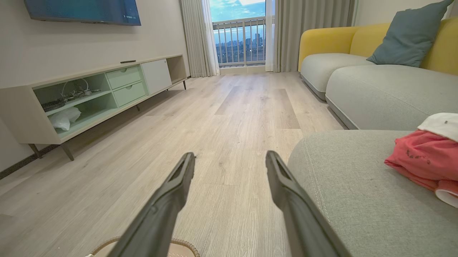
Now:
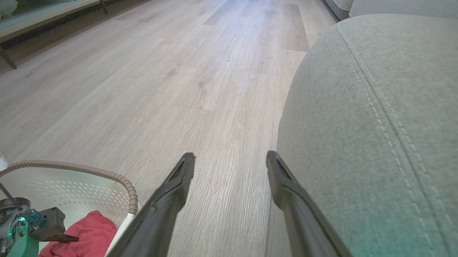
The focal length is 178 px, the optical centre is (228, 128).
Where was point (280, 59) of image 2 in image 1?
[278, 137]
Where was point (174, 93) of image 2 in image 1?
[201, 173]
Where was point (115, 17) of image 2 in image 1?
[146, 113]
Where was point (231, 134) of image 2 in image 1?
[249, 203]
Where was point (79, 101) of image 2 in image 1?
[129, 186]
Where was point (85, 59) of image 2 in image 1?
[128, 150]
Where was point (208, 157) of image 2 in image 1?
[234, 224]
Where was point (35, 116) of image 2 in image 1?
[96, 200]
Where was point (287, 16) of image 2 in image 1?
[278, 100]
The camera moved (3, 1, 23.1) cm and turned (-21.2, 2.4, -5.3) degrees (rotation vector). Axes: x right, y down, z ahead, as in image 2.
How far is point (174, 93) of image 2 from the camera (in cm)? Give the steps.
Same point in image 1: (201, 173)
Lens distortion: small
Corrected for the turn = (201, 173) rotated by (21.2, -2.4, 5.3) degrees = (193, 103)
Shift in x = 193 - 174 = 19 px
Pixels from centre = 193 - 228 = -35 px
Depth = (focal length · move right - pixels from centre · move ahead) / shift = (178 · 3 - (-35) · 23.1) / 19 = (534 - (-808.5)) / 19 = 1342.5 / 19 = 70.7 cm
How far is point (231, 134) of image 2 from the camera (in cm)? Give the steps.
Same point in image 1: (249, 203)
Lens distortion: small
Corrected for the turn = (249, 203) rotated by (21.2, -2.4, 5.3) degrees = (237, 134)
Shift in x = 237 - 231 = 6 px, too small to triangulate
Estimated depth ≈ 55.5 cm
